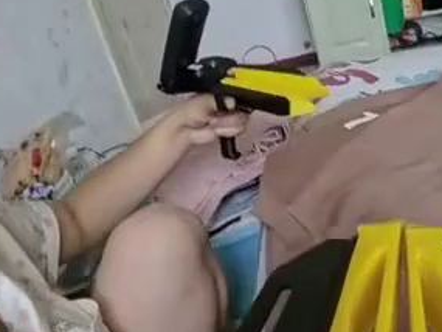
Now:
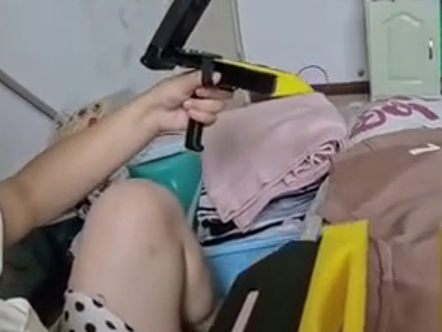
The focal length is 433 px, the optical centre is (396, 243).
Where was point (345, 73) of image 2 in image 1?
[290, 47]
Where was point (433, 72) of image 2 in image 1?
[378, 30]
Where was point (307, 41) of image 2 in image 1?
[247, 21]
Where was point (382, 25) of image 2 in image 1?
out of view
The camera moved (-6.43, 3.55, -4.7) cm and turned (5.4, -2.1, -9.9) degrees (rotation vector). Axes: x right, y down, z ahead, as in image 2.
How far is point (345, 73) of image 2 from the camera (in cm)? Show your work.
In image 1: (290, 47)
Lens distortion: too large to triangulate
Depth ≈ 433.6 cm
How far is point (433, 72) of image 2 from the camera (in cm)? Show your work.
In image 1: (378, 30)
Lens distortion: too large to triangulate
Depth ≈ 359.0 cm
